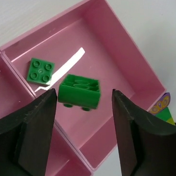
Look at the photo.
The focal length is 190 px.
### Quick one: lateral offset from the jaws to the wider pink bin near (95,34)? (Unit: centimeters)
1.3 cm to the right.

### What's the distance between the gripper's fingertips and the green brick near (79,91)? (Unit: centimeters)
Approx. 0.9 cm.

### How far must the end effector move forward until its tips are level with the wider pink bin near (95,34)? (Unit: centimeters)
Approx. 16.5 cm.

